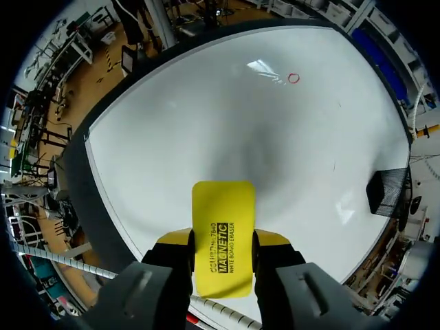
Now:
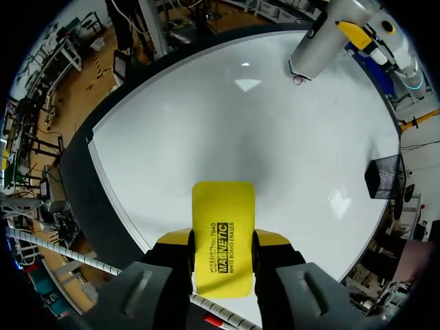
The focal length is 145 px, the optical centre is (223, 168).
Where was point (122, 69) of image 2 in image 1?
[129, 63]
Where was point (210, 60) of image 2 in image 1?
[200, 57]
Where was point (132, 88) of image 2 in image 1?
[124, 88]
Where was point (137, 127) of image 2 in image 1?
[125, 128]
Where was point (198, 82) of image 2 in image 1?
[185, 81]
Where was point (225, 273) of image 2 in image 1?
moved
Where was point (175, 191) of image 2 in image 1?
[155, 192]
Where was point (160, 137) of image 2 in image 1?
[144, 138]
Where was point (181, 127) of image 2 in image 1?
[163, 129]
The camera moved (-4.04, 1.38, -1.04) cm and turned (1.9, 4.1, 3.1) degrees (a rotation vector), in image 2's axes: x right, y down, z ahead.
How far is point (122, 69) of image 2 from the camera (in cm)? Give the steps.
Same point in image 1: (129, 63)
Lens distortion: too large to triangulate
Depth by eye ≈ 58.2 cm
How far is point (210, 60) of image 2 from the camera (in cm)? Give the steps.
Same point in image 1: (200, 57)
Lens distortion: too large to triangulate
Depth by eye ≈ 20.9 cm
